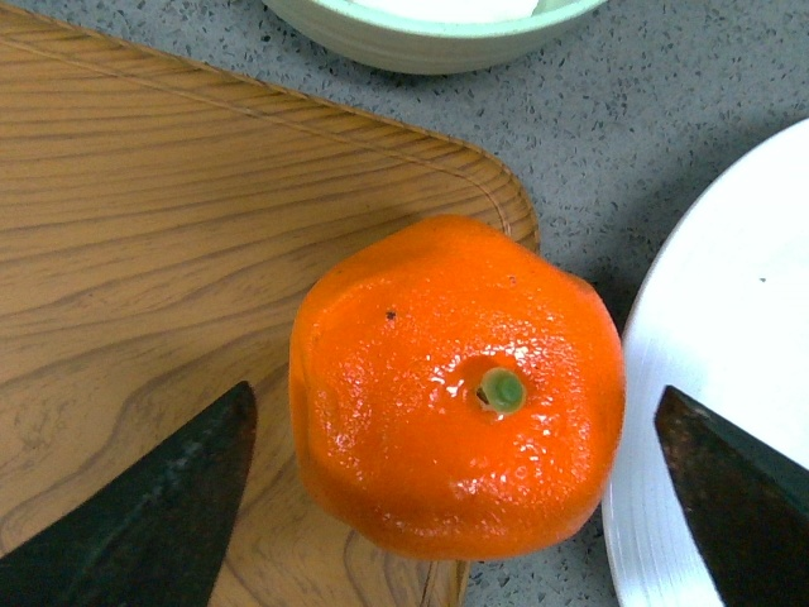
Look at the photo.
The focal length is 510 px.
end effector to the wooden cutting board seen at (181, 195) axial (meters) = 0.061
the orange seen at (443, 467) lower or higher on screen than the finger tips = lower
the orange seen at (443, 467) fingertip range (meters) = 0.017
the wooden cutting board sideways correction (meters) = 0.073 to the left
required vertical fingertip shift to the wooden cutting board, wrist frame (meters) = 0.024 up
